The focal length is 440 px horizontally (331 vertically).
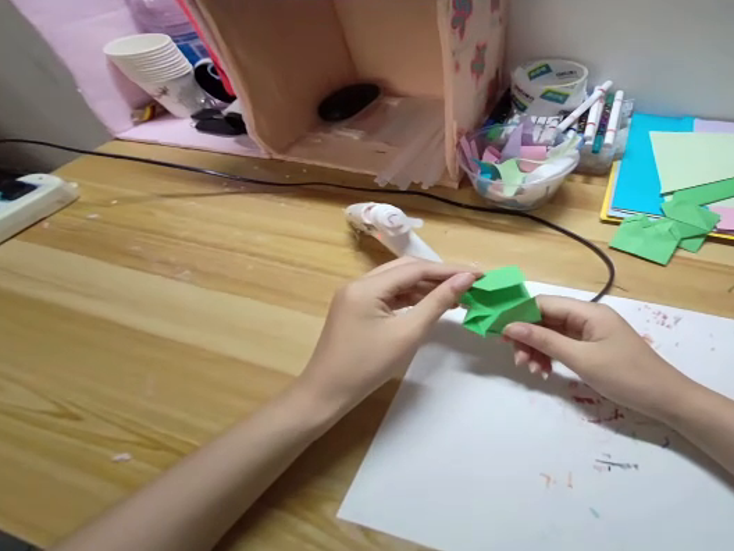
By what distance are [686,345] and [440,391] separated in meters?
0.182

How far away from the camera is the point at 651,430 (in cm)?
28.1

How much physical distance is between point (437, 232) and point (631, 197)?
19.2 centimetres

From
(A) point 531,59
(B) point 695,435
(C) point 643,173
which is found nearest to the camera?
(B) point 695,435

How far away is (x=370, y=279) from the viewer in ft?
0.918

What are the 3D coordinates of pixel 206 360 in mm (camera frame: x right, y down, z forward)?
(-109, 75, 400)

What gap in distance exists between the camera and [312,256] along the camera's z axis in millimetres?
432

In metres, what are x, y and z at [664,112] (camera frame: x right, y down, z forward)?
(0.336, -0.240, 0.402)

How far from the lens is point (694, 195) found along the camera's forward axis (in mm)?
341

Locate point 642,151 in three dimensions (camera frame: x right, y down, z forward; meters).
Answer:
(0.290, -0.167, 0.391)

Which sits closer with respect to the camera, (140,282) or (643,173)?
(643,173)

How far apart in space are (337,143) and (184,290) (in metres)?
0.248

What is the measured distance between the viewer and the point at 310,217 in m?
0.461

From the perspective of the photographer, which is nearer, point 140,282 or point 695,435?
point 695,435

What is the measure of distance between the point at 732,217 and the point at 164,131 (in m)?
0.658

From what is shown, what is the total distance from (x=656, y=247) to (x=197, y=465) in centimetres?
35.7

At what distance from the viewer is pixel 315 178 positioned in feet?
1.618

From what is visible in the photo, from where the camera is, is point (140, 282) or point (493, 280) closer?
point (493, 280)

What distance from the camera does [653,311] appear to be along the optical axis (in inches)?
12.38

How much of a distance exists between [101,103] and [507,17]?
1.615 feet

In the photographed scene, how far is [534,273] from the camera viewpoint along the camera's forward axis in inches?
14.23

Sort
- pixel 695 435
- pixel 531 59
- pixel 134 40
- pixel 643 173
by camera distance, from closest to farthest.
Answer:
pixel 695 435 → pixel 643 173 → pixel 531 59 → pixel 134 40

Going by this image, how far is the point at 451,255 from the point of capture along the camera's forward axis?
39.4 centimetres
